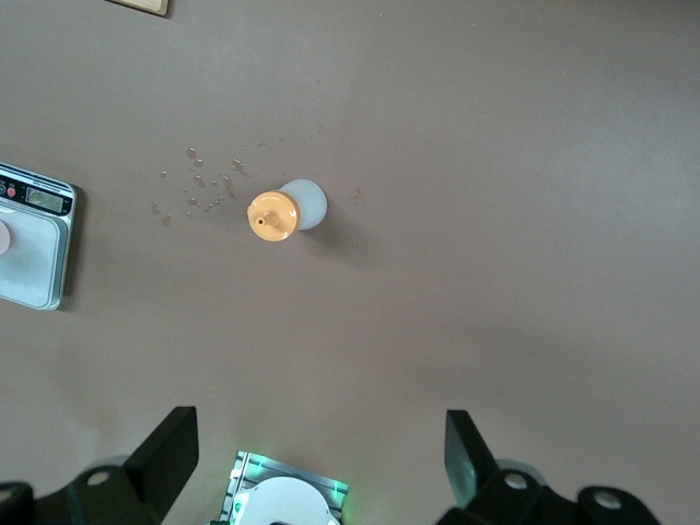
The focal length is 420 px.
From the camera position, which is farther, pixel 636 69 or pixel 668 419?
pixel 668 419

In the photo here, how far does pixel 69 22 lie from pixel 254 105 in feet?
0.91

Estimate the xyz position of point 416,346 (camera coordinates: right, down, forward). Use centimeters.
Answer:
(9.5, 12.3, 63.8)

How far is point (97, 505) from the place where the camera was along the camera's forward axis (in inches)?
3.77

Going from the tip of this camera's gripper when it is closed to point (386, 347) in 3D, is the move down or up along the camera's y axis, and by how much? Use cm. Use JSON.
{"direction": "down", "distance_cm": 6.6}

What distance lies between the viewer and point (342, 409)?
2.204ft

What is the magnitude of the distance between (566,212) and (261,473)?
2.067ft

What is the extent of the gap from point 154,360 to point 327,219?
366 mm

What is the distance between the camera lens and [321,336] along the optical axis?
647 millimetres

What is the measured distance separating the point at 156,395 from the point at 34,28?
0.56 m

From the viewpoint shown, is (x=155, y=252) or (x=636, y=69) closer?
(x=636, y=69)

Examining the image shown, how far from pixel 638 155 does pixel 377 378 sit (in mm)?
477

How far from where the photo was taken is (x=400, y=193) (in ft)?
1.94

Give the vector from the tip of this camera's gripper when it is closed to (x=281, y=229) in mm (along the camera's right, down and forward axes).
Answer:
(-65, -97, 289)

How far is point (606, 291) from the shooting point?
1.957 feet

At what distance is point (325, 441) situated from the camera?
0.69 m

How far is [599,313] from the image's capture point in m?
0.60

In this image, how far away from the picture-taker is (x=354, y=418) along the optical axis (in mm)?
674

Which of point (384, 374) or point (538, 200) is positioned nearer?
point (538, 200)

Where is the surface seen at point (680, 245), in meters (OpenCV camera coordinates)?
(0.450, -0.026, 0.574)

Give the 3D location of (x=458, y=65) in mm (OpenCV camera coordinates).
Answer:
(138, -260, 548)

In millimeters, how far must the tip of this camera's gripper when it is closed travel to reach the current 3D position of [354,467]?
597

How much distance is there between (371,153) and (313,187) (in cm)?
9.2

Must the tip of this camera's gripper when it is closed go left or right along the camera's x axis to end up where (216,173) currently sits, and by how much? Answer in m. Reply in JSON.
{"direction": "left", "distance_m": 0.185}

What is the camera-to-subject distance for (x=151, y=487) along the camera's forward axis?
116 mm
